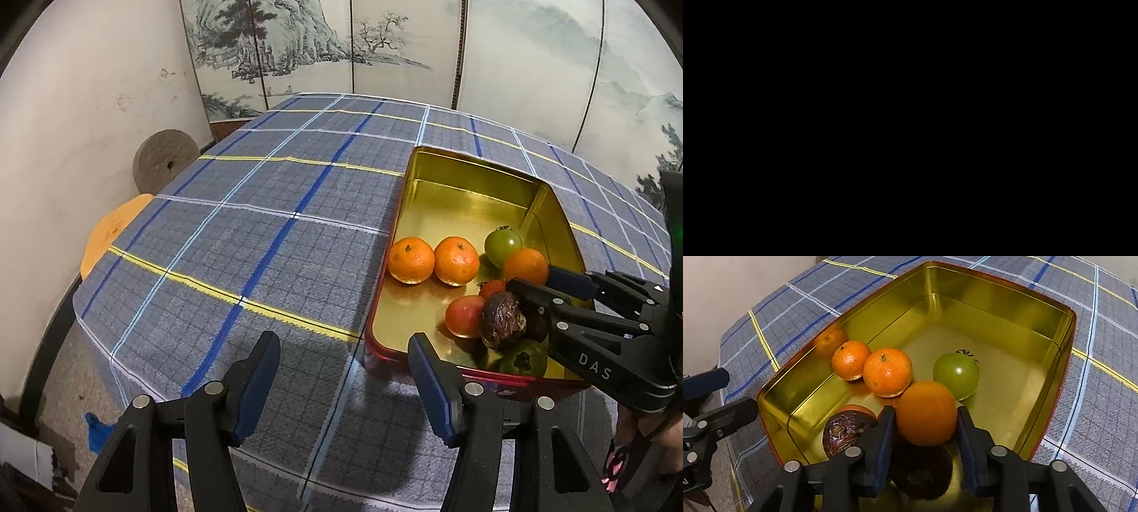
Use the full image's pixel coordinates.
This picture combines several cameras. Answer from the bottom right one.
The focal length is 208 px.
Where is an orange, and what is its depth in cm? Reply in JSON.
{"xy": [927, 412], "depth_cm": 9.6}
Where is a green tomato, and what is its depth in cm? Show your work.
Position in the image: (956, 375)
Opposite edges: (940, 355), (976, 387)
Span in pixels = √((976 − 940)² + (387 − 355)²) = 48 px
True span ≈ 3.6 cm
Distance = focal length × true span / span in pixels = 208 × 3.6 / 48 = 15.6 cm
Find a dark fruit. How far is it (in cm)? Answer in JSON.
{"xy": [921, 470], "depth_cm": 10.8}
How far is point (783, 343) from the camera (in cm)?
24.1
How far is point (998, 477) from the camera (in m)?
0.063
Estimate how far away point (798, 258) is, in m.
1.206
